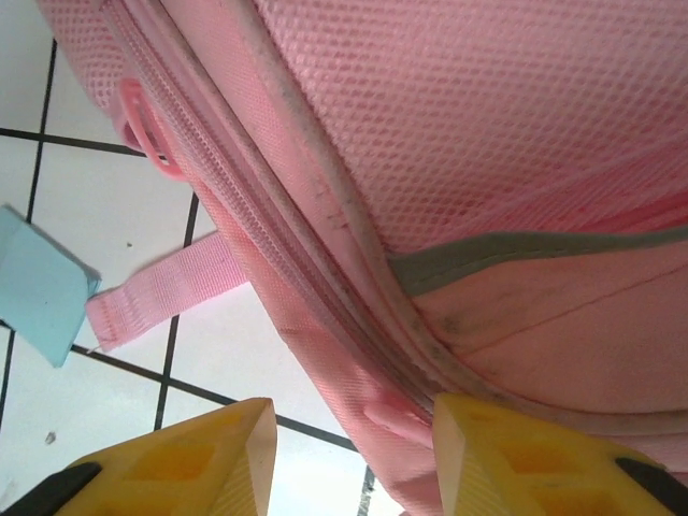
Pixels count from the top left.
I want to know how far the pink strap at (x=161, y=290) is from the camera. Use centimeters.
19.4 centimeters.
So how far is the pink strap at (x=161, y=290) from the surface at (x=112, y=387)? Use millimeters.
56 millimeters.
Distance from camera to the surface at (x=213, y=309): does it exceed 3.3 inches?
Yes.
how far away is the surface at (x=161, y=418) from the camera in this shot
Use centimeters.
19.4 centimeters.
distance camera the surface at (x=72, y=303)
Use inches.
8.3 inches.
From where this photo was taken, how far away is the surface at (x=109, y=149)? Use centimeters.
20.3 centimeters.
